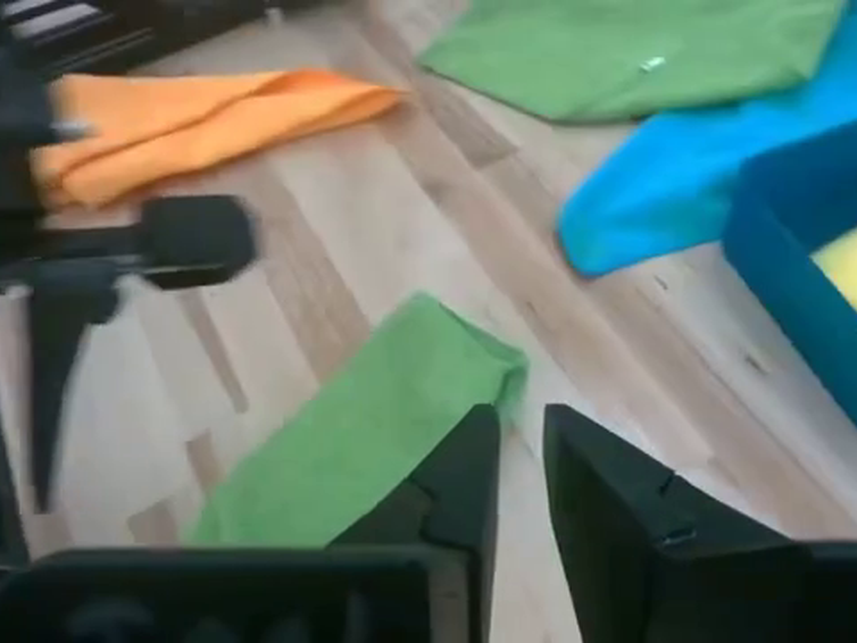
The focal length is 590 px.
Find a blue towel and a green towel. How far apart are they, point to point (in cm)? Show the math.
Blue towel: pixel (650, 206), depth ≈ 41.1 cm
Green towel: pixel (588, 61), depth ≈ 50.1 cm
Gap in the image plane ≈ 14.6 cm
Depth gap = 50.1 − 41.1 = 9.0 cm
Total distance = √(gap in the image plane² + depth gap²) = √(14.6² + 9.0²) = 17.2 cm
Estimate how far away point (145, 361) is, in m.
0.383
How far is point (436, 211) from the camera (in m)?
0.432
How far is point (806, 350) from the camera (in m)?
0.352
